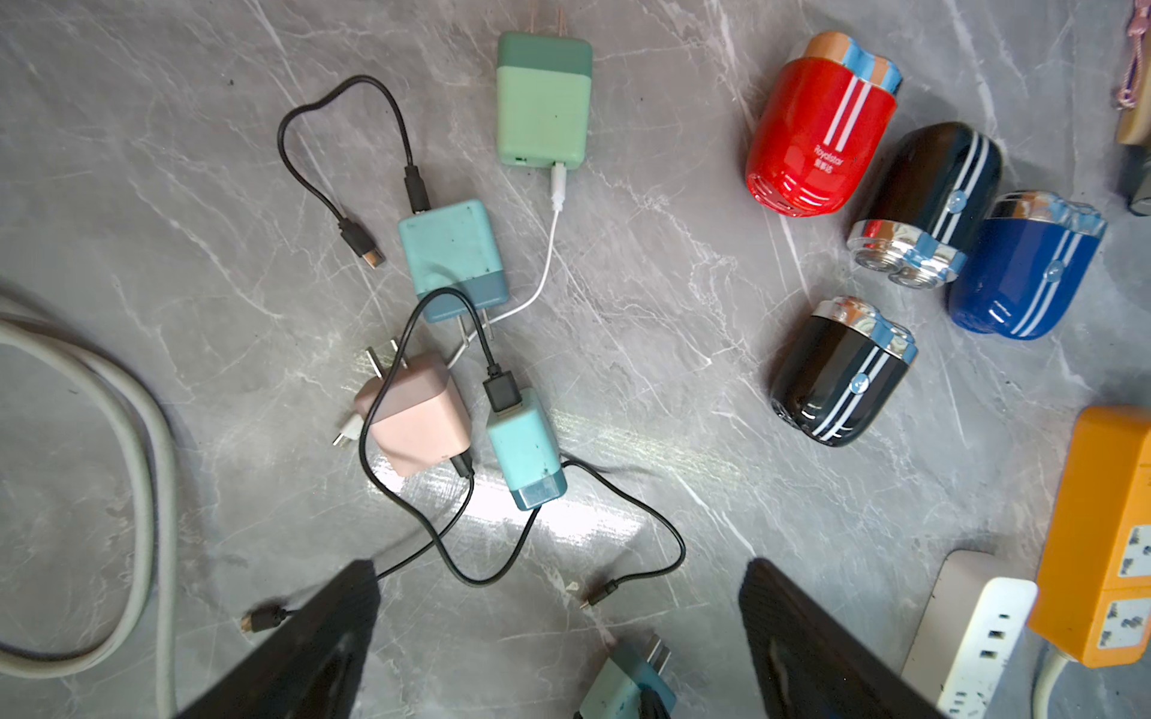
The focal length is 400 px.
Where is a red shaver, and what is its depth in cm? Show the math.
Pixel: (816, 130)
Opposite edges: (768, 103), (875, 153)
Size in the image = sqrt((875 - 768)**2 + (153 - 103)**2) = 118 px
True size ~ 5.4 cm
Depth = focal length * true size / size in the image = 400 * 5.4 / 118 = 18.3 cm
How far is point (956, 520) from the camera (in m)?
0.270
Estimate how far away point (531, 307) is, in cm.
21.6
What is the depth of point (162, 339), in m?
0.200
